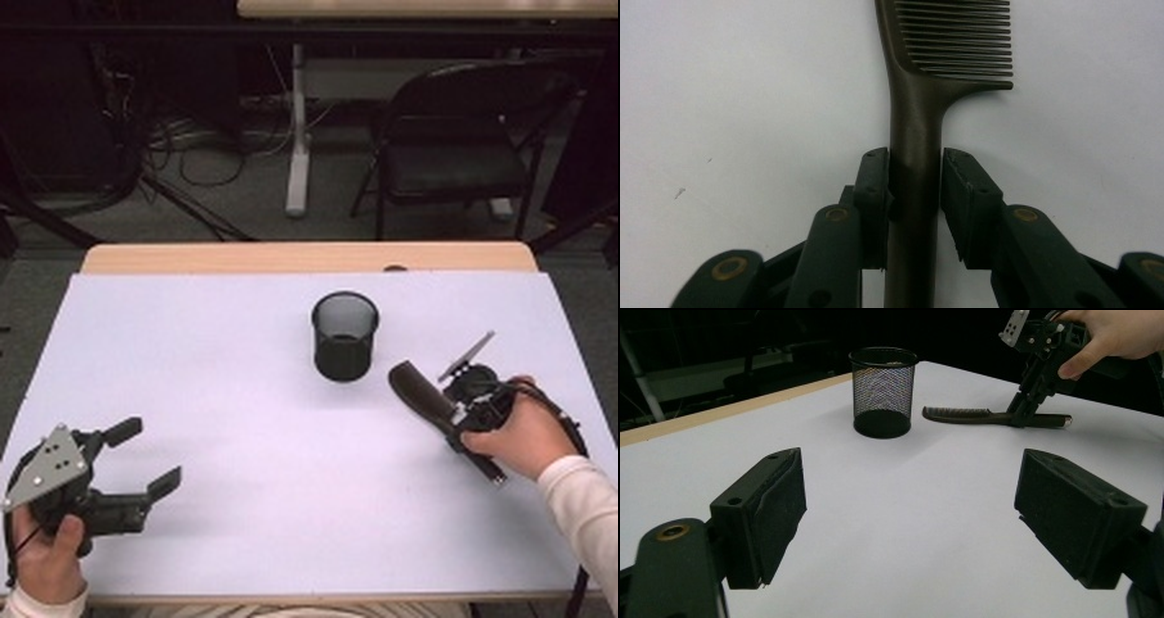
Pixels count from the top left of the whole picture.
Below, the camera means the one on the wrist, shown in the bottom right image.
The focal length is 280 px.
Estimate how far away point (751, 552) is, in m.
0.07
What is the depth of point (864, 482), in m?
0.30
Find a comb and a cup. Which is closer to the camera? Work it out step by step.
Comb: at (960, 414), depth ≈ 42.1 cm
Cup: at (883, 390), depth ≈ 34.0 cm
Compare the depths: 34.0 < 42.1
Answer: cup
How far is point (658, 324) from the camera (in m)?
1.44
